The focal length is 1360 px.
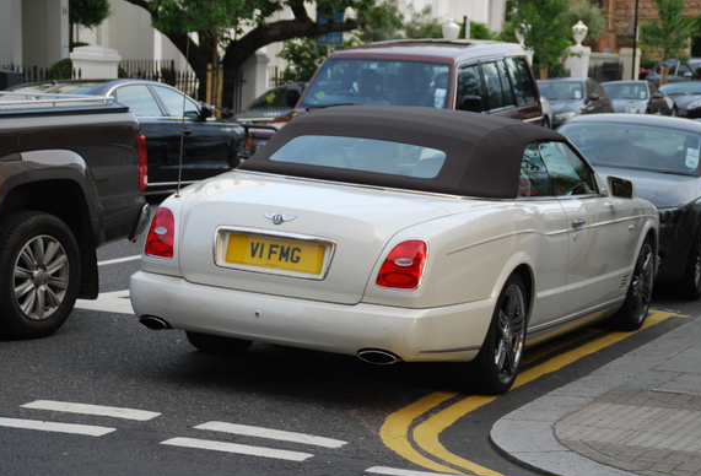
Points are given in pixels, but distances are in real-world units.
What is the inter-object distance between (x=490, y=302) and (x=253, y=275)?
1.25 m

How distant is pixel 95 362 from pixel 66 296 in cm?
99

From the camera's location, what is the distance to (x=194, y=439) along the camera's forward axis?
237 inches

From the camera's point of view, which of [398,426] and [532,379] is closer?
[398,426]

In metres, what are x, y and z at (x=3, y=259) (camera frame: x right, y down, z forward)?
(-2.08, 0.13, 8.09)

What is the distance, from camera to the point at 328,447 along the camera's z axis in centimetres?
610

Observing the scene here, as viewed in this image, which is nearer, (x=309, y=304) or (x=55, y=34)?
(x=309, y=304)

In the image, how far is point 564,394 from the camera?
7379 millimetres

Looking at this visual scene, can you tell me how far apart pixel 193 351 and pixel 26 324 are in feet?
3.40

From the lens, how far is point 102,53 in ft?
92.2

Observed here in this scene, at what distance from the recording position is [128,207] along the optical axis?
9.33m

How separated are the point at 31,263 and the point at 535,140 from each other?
10.5 ft

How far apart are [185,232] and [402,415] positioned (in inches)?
57.7

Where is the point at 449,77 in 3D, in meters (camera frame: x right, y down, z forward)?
(1.10, -1.77, 15.03)

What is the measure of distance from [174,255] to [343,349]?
106 cm

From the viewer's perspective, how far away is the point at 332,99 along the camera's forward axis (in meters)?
15.3

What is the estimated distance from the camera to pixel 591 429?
6.53 meters

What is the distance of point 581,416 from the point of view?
682 centimetres

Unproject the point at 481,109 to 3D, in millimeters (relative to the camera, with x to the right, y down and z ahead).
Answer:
(1501, -1466, 15510)

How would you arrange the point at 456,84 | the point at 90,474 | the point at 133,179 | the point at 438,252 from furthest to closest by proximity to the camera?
the point at 456,84 → the point at 133,179 → the point at 438,252 → the point at 90,474

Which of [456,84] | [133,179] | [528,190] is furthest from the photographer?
[456,84]

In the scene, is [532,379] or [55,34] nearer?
[532,379]

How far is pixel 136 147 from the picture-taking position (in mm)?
9415
